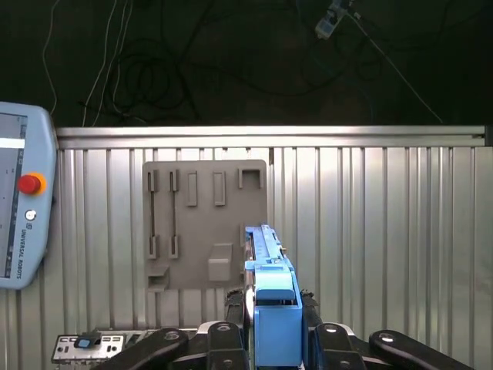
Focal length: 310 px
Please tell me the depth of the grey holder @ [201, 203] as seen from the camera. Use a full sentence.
The z-distance from the camera to the grey holder @ [201, 203] is 51.4 cm.
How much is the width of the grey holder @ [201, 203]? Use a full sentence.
The real width of the grey holder @ [201, 203] is roughly 19.1 cm.
